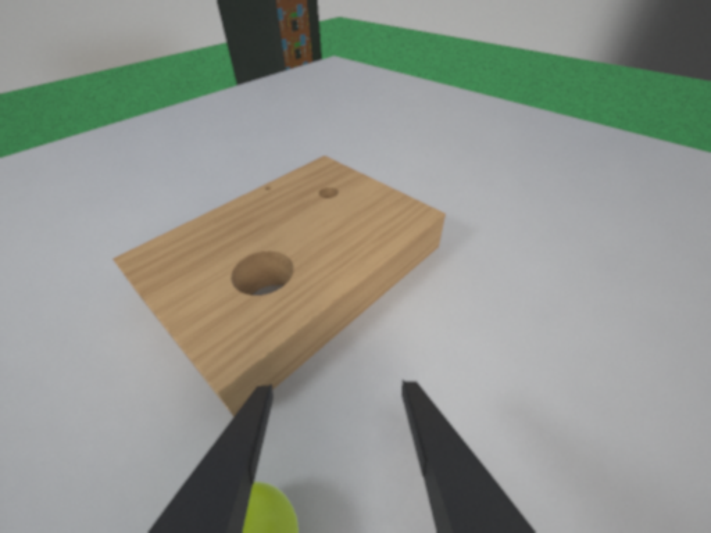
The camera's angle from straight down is 45 deg.
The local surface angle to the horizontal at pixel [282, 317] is 0 deg.
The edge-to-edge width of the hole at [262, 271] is 0.039 m.
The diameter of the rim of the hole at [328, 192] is 0.016 m.
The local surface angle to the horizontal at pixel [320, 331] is 90 deg.
